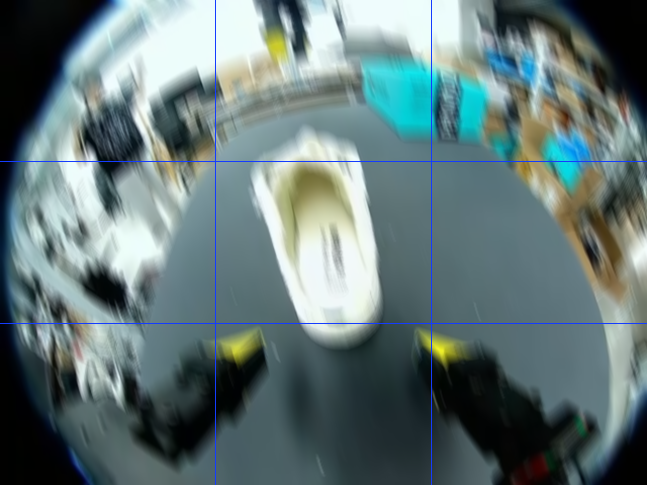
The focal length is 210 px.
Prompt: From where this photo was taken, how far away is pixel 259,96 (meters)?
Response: 0.99

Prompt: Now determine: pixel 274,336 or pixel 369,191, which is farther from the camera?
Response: pixel 369,191

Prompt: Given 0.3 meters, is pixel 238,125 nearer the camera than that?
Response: no

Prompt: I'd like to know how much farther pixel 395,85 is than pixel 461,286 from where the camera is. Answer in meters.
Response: 0.12

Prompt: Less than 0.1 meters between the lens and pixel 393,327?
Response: no

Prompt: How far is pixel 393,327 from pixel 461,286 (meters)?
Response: 0.09

